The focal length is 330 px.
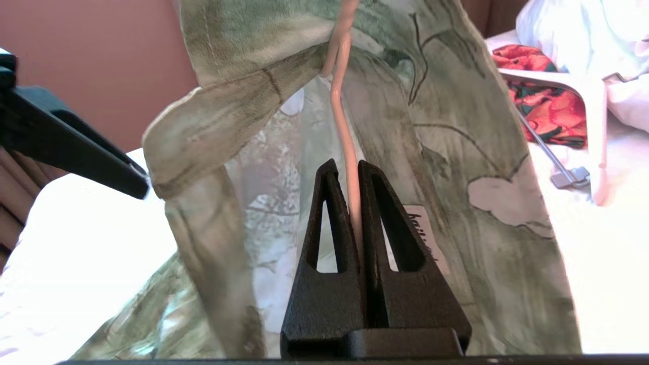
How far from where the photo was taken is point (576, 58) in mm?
656

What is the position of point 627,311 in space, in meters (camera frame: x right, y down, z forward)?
(0.318, 0.133, 0.337)

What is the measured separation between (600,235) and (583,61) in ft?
1.38

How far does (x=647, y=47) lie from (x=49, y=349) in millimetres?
1019

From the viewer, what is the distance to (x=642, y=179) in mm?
488

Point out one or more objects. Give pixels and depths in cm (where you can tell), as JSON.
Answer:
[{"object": "thin cream hanger", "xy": [344, 123]}, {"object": "raised collar fabric", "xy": [446, 142]}, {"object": "orange-and-black garment", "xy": [542, 102], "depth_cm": 63.0}, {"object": "broad white hanger", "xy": [582, 91]}]

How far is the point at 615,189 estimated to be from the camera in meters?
0.48

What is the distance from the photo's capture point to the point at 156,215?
1.869 ft

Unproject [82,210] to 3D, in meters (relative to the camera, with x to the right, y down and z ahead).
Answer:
(-0.446, 0.047, 0.594)

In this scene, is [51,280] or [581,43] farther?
[581,43]

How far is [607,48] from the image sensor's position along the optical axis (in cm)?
61.7

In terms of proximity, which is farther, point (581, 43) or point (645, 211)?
point (581, 43)

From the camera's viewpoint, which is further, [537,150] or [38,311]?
[537,150]

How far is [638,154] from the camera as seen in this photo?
0.53 m

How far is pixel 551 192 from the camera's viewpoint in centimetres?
49.5

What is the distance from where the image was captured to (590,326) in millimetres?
330

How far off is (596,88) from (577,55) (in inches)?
6.40
